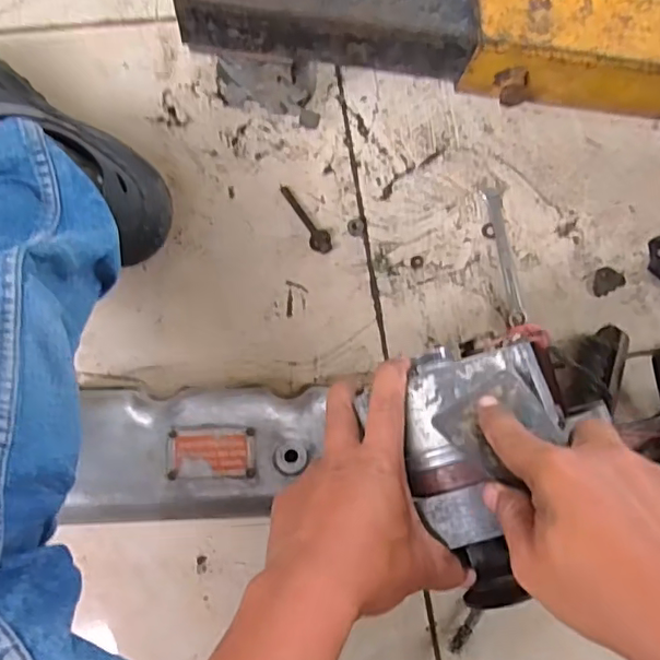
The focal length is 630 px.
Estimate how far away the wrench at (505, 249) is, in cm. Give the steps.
Edge pixels: (491, 188), (518, 325)
True size across the line of sight ≈ 14.1 cm
Size in the image = √((518 − 491)² + (325 − 188)²) = 140 px
Distance from the camera = focal length × true size ÷ size in the image = 630 × 14.1 ÷ 140 = 63.5 cm
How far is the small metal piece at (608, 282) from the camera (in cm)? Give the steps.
Edge pixels: (592, 282), (626, 282)
True size across the line of sight ≈ 3.4 cm
Size in the image = 626 − 592 = 34 px
Distance from the camera = focal length × true size ÷ size in the image = 630 × 3.4 ÷ 34 = 63.0 cm
